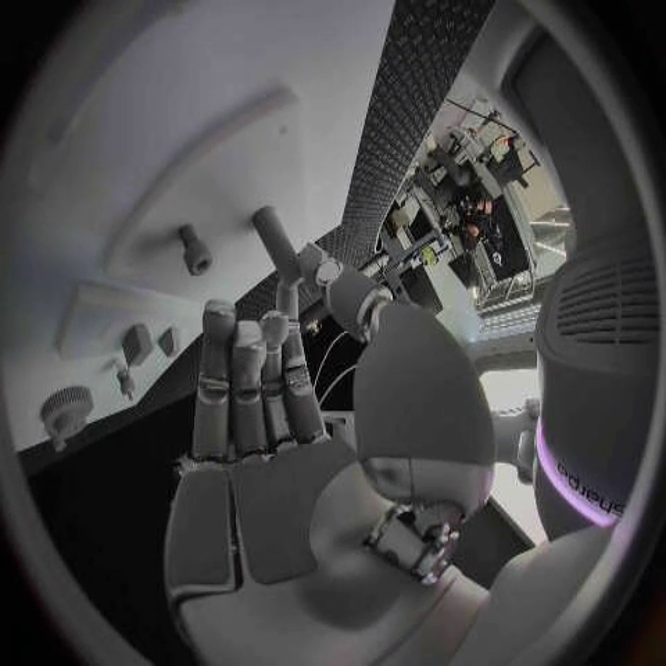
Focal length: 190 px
<question>In this image, is the short peg at (193, 249) over 4.1 cm away from the camera?</question>
<answer>yes</answer>
<question>Report the depth value at the longer cylinder at (274, 240). Use cm. Roughly is fine. Reply in plain English.</question>
<answer>From the viewpoint of this photo, the longer cylinder at (274, 240) is 10 cm away.</answer>
<question>For pixel (428, 250) and pixel (380, 154), which is farther from the camera? Reply in plain English.</question>
<answer>Looking at pixel (428, 250) and pixel (380, 154), the one further back is pixel (428, 250).</answer>
